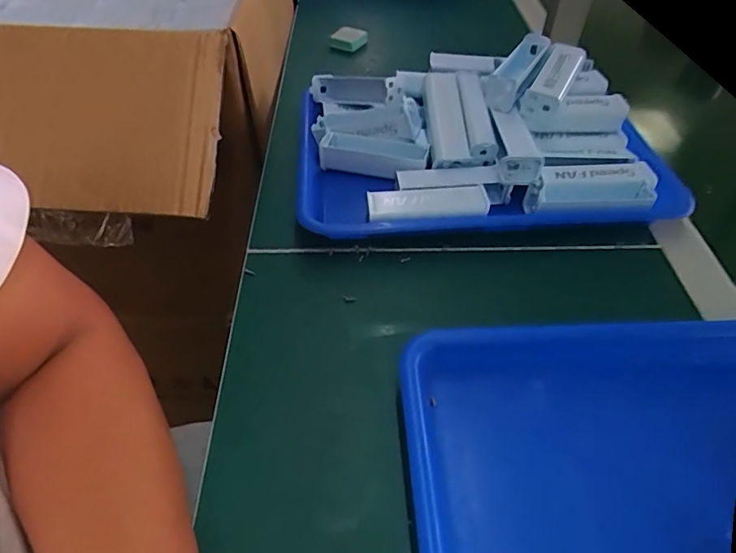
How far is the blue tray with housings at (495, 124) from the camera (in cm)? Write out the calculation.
Endpoints: (296, 216), (691, 193)
Actual size ≈ 38.4 cm
Size in pixels = sqrt((691 - 296)^2 + (216 - 193)^2) = 396 px
Focal length ≈ 490 px
Depth = focal length * actual size / size in pixels = 490 * 38.4 / 396 = 47.5 cm
